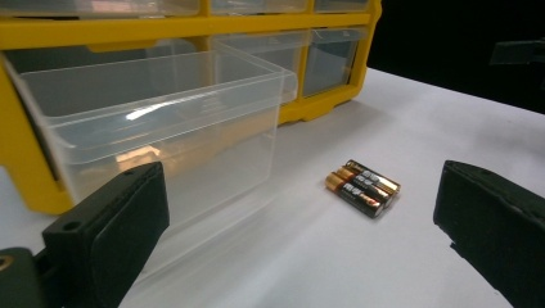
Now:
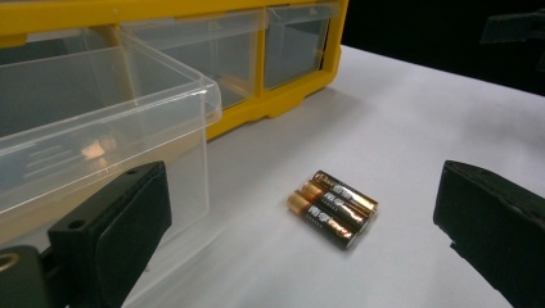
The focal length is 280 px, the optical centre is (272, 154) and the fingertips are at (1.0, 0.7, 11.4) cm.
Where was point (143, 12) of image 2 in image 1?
[227, 27]
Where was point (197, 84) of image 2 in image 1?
[278, 74]
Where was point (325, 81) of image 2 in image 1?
[352, 94]
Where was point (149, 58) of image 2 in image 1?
[236, 59]
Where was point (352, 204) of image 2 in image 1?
[379, 184]
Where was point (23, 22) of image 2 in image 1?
[155, 31]
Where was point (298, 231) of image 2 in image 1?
[335, 202]
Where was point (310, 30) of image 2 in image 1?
[340, 51]
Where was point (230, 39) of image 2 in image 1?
[280, 52]
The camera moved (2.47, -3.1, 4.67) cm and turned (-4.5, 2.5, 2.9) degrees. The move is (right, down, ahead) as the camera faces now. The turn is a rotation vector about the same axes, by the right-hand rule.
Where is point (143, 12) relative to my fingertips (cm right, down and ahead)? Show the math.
In image 1: (227, 27)
Lens distortion: small
Corrected for the turn = (227, 27) rotated by (4.5, -2.5, -2.9) degrees = (205, 1)
Shift in x = 205 − 143 = 62 px
Pixels from centre = 205 − 272 = -67 px
Depth = (focal length × move right − pixels from centre × move ahead) / shift = (280 × 2.47 − (-67) × 4.67) / 62 = (691.6 − (-312.89)) / 62 = 1004.49 / 62 = 16.2 cm
Right of the camera ≈ -7.5 cm
Down from the camera ≈ -8.4 cm
From the fingertips = (right, down, depth) − fingertips = (-7.5, -8.4, 16.2) − (1.0, 0.7, 11.4) = (-8.5, -9.1, 4.8) cm
If I closed now, would that point be between the fingertips? no
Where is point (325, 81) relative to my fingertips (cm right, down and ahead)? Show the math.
In image 1: (352, 94)
Lens distortion: small
Corrected for the turn = (352, 94) rotated by (4.5, -2.5, -2.9) degrees = (337, 68)
Shift in y = 68 − 81 = -13 px
Pixels from centre = 68 − 154 = -86 px
Depth = (focal length × move down − pixels from centre × move ahead) / shift = (280 × (-3.1) − (-86) × 4.67) / (-13) = (-868 − (-401.62)) / (-13) = -466.38 / (-13) = 35.9 cm
Right of the camera = (x − centre x) × depth / focal length = (325 − 272) × 35.9 / 280 = 6.8 cm
Down from the camera = (y − centre y) × depth / focal length = (81 − 154) × 35.9 / 280 = -9.4 cm
From the fingertips = (right, down, depth) − fingertips = (6.8, -9.4, 35.9) − (1.0, 0.7, 11.4) = (5.8, -10.1, 24.5) cm
If I closed now, would that point be between the fingertips? no
